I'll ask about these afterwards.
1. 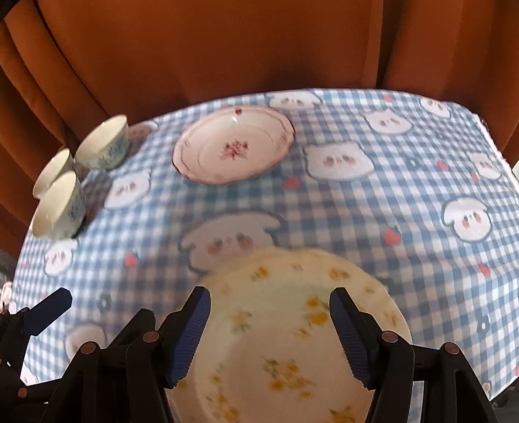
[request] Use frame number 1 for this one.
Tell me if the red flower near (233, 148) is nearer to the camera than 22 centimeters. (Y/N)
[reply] N
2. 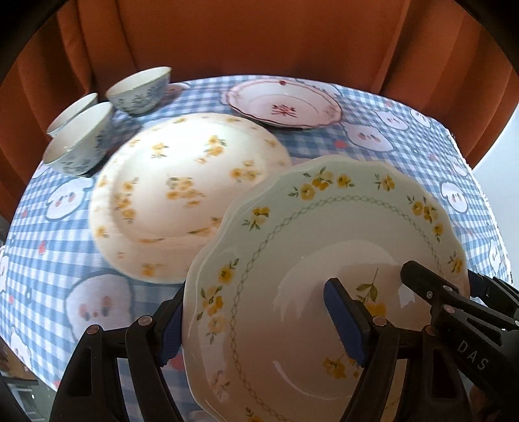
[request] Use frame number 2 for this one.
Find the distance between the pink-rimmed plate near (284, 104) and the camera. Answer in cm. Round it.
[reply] ~29 centimeters
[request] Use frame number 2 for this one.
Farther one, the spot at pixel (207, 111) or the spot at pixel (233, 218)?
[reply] The spot at pixel (207, 111)
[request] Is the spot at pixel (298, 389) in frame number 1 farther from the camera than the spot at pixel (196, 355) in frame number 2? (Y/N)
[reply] Y
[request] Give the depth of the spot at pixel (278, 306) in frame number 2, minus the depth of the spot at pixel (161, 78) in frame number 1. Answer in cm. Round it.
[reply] -27 centimeters
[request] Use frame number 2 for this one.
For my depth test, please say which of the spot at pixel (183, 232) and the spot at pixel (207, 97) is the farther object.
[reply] The spot at pixel (207, 97)
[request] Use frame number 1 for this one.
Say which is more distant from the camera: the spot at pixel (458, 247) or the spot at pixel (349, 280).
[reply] The spot at pixel (458, 247)
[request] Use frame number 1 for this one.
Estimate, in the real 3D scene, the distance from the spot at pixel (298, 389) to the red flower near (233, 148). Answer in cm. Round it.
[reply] ~32 centimeters
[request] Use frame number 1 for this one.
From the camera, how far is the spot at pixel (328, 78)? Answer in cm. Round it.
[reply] ~40 centimeters
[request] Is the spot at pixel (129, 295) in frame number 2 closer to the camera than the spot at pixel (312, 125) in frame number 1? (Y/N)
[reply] Y
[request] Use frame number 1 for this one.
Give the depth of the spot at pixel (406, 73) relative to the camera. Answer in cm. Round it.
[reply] ~35 centimeters
